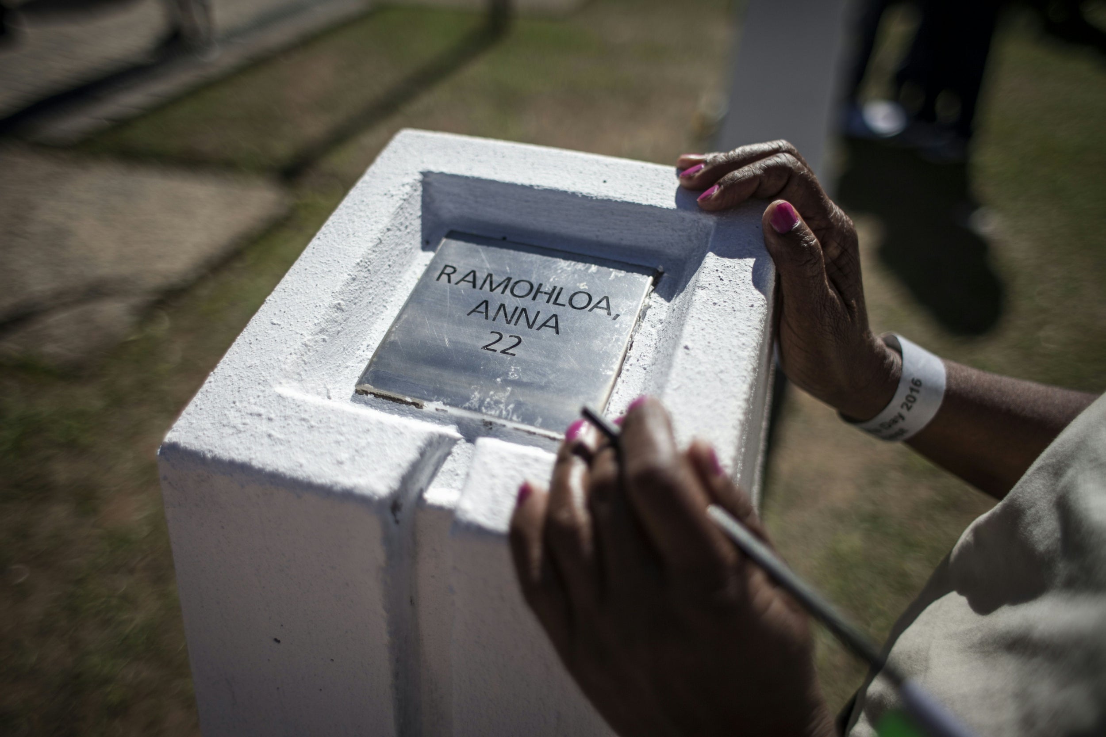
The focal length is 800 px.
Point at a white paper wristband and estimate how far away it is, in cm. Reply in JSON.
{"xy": [909, 393], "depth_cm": 44.6}
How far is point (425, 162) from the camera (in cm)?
45.2
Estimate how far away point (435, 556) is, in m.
0.335
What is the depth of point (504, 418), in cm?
35.7
